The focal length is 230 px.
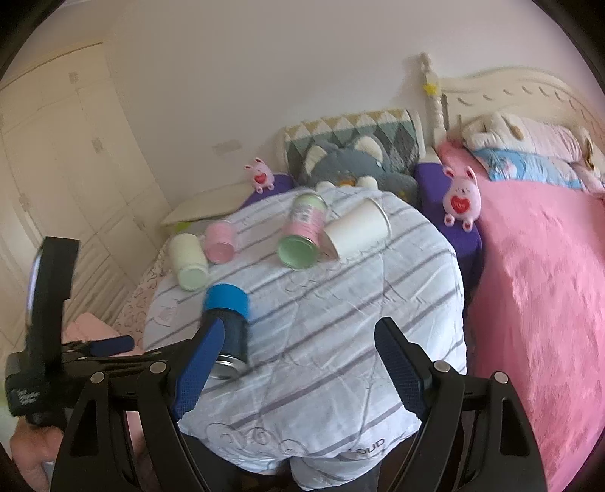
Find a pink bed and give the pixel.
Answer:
(537, 303)

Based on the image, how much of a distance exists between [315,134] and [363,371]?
3.654 feet

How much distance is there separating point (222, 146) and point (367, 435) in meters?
1.695

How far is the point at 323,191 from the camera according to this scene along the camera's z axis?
0.554 metres

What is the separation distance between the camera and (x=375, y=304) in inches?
10.80

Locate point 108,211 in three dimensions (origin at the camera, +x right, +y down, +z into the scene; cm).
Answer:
(-156.1, -39.4, 141.7)

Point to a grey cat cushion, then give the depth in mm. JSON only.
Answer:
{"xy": [356, 167], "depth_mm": 916}

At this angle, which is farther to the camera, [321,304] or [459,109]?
[459,109]

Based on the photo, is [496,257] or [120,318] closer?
[496,257]

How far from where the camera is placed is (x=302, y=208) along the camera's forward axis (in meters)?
0.382

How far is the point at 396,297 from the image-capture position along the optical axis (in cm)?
27.2

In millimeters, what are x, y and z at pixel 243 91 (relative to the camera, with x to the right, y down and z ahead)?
(-333, -1012, 1116)

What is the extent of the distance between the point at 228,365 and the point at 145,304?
129.0 centimetres

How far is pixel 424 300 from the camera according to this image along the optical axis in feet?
0.835

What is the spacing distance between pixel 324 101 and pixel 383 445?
136.6 centimetres

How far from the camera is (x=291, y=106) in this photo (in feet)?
3.688

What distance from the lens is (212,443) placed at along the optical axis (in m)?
0.207

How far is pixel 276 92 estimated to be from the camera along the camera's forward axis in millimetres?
1080

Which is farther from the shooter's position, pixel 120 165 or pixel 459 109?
pixel 120 165
